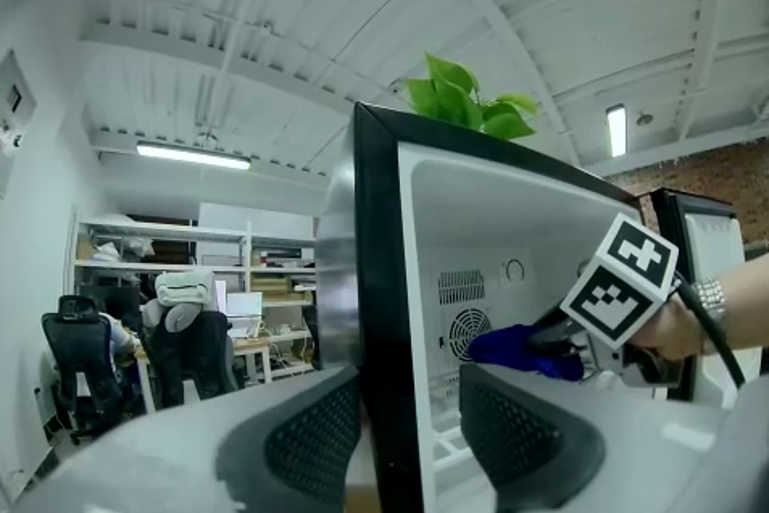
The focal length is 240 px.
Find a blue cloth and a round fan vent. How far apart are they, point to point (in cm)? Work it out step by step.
Blue cloth: at (503, 347), depth: about 29.5 cm
Round fan vent: at (471, 321), depth: about 35.2 cm
Difference across the image: about 3.6 cm
Depth difference = 35.2 - 29.5 = 5.7 cm
Straight-line distance = sqrt(difference across the image^2 + depth difference^2) = sqrt(3.6^2 + 5.7^2) = 6.7 cm
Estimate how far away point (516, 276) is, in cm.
42.2
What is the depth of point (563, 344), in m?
0.226
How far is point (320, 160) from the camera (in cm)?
322.1
